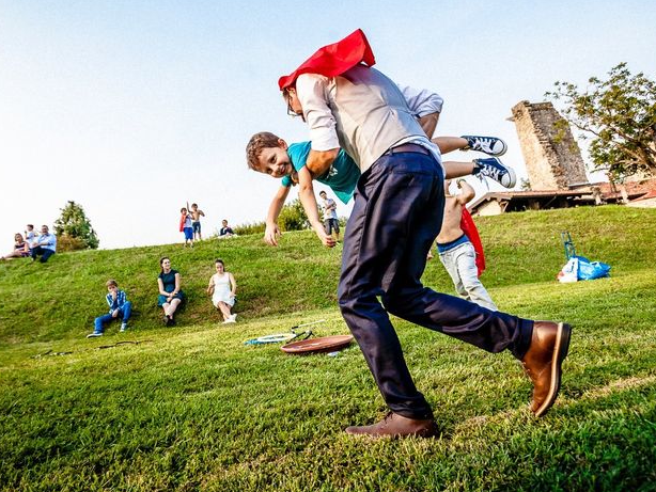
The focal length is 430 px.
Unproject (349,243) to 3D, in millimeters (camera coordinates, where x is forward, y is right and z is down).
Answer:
(2135, 110, -11)

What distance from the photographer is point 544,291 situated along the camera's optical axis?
903cm

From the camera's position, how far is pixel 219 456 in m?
2.00

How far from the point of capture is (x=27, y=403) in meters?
3.37

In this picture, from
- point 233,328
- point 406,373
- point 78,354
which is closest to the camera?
point 406,373

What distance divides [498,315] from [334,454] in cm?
99

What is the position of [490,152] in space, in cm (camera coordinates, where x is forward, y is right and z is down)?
(387, 148, -85)

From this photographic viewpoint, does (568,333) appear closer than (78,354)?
Yes

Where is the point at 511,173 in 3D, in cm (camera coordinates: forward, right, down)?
(411, 176, -70)

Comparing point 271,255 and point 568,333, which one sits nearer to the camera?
point 568,333

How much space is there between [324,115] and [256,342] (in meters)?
4.14

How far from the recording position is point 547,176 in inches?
1505

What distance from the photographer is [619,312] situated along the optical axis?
15.5 ft

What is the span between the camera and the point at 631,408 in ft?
6.13

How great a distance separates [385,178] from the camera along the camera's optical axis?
2.05 meters

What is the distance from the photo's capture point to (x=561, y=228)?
18918 millimetres

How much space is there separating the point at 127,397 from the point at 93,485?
1.59 m

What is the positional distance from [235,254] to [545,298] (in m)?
11.9

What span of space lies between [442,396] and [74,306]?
13249 millimetres

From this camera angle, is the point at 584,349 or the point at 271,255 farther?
the point at 271,255

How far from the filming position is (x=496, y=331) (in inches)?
78.7

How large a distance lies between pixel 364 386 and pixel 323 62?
6.73ft

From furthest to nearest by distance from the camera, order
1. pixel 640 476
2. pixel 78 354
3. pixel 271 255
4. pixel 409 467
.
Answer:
pixel 271 255 → pixel 78 354 → pixel 409 467 → pixel 640 476
